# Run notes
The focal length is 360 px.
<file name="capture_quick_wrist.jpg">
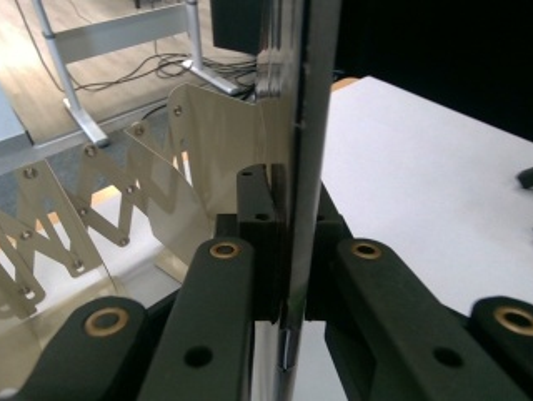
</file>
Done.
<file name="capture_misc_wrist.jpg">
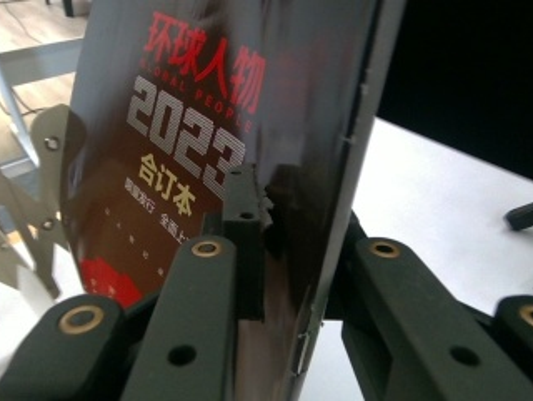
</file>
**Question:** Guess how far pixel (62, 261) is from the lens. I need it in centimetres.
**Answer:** ~33.1 cm.

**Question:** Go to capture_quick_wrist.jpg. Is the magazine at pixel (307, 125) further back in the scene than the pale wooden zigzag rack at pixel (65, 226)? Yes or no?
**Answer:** No.

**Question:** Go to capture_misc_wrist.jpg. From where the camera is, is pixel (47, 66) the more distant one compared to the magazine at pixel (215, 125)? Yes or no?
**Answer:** Yes.

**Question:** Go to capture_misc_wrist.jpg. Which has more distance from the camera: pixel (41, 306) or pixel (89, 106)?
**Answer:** Pixel (41, 306).

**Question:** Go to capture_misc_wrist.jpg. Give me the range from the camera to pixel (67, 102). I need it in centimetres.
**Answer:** ~197.2 cm.

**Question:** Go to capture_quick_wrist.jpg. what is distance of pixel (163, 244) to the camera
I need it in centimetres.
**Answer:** ~38.4 cm.

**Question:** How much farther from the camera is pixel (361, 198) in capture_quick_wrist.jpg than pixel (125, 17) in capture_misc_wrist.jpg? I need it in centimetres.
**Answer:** 29.6 cm.

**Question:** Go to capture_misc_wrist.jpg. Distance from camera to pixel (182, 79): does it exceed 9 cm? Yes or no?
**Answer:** Yes.

